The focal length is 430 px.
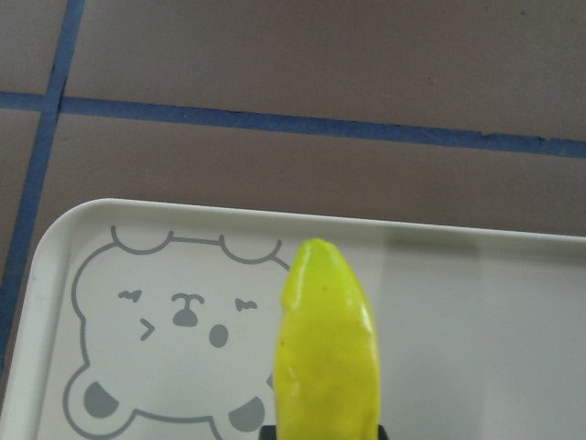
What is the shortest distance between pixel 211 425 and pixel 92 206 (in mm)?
119

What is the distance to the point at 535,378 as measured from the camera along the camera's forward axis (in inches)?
7.79

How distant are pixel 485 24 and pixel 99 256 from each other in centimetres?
24.5

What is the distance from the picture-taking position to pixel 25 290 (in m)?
0.210

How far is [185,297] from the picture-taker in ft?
0.679

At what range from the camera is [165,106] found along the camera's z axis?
0.232m

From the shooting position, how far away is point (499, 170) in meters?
0.222

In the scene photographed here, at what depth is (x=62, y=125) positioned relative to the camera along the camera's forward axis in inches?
9.04

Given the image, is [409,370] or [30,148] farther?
[30,148]

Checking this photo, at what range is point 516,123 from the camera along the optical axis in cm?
22.8

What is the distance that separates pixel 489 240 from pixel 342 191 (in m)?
0.075

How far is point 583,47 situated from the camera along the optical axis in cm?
23.8

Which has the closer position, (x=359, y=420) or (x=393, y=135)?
(x=359, y=420)

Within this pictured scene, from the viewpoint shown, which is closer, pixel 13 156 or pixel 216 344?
pixel 216 344

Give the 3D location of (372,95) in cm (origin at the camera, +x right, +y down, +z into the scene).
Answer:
(4.3, -6.9, 23.2)

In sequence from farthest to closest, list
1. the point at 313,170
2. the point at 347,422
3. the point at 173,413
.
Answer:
the point at 313,170 → the point at 173,413 → the point at 347,422

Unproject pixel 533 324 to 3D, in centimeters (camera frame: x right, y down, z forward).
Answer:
(11.5, 4.9, 20.3)

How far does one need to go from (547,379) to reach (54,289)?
0.779 feet

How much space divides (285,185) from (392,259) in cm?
6.6

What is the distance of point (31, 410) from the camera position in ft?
0.634

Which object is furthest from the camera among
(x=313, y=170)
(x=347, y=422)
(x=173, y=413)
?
(x=313, y=170)

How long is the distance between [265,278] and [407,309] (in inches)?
2.78

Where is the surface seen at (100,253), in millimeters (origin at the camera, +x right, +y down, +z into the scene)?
(-96, 15, 212)
